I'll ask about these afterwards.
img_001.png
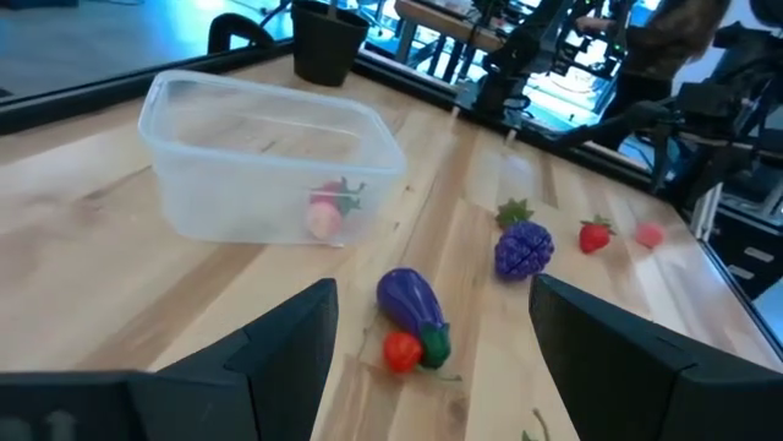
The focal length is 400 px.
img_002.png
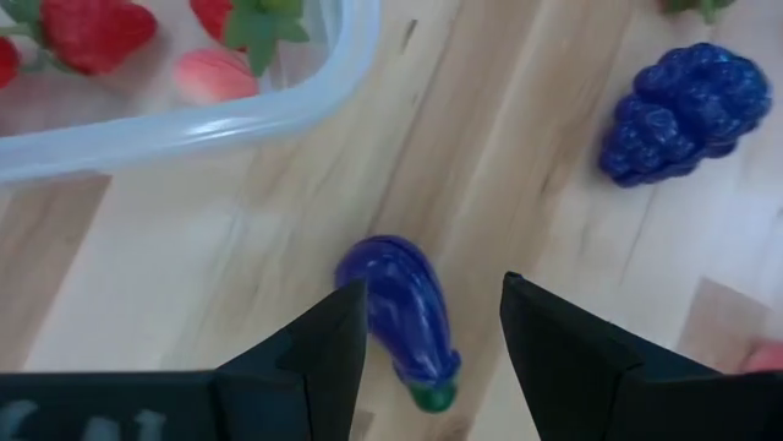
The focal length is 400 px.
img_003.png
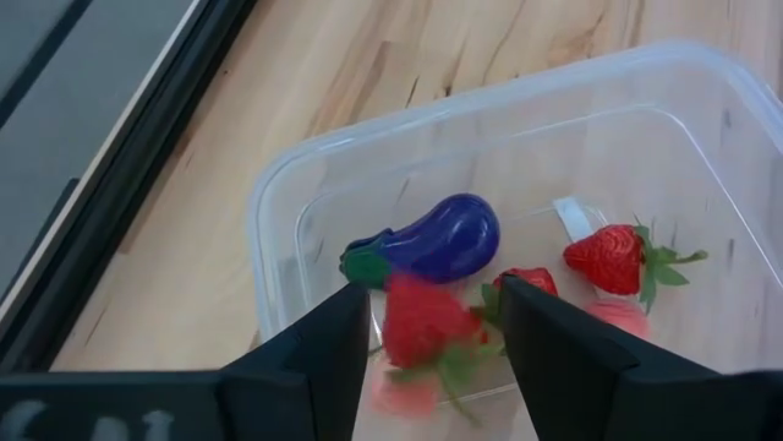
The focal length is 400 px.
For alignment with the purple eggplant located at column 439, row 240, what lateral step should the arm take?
My estimate is 0.4 inches right.

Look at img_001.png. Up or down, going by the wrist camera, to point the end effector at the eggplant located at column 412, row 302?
Shift down, then it points at the eggplant located at column 412, row 302.

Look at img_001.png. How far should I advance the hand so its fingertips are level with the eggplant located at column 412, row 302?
Approx. 5.5 inches.

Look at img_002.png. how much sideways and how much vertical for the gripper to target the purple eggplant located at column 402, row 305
You'd go 0.3 inches left and 0.8 inches down.

